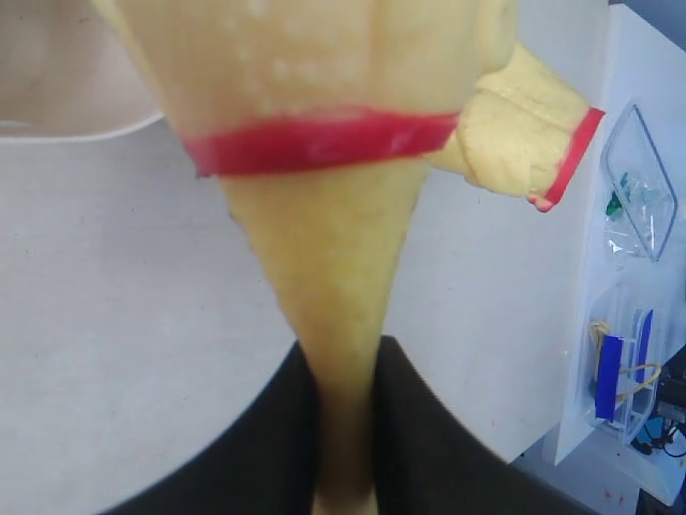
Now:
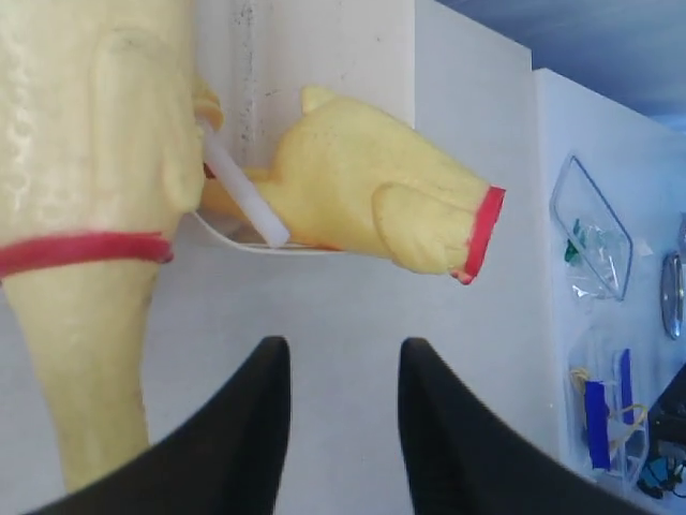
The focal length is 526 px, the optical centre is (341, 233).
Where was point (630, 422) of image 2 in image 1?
[640, 380]
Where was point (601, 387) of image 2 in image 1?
[620, 343]
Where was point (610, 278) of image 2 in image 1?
[648, 237]
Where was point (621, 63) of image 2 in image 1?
out of view
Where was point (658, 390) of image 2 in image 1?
[668, 354]
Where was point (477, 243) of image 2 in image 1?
[568, 166]
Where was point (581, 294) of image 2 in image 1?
[616, 250]
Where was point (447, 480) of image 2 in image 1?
on the gripper
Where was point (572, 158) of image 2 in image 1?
[633, 107]
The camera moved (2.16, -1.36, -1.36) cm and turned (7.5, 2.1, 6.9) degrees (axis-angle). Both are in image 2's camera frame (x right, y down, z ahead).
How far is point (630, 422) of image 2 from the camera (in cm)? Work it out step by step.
Match in image 1: (640, 380)
Lens distortion: small
With the camera's turn undone = (640, 380) rotated by (-7.5, -2.1, -6.9) degrees = (647, 416)
Shift in x = 647 − 630 = 17 px
Pixels from centre = 647 − 341 = 306 px
Depth = (focal length × move right − pixels from centre × move ahead) / shift = (526 × 2.16 − 306 × (-1.36)) / 17 = (1136.16 − (-416.16)) / 17 = 1552.32 / 17 = 91.3 cm
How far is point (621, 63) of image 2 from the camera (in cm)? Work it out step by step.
Match in image 1: out of view, so can't triangulate
Depth ≈ 106.0 cm
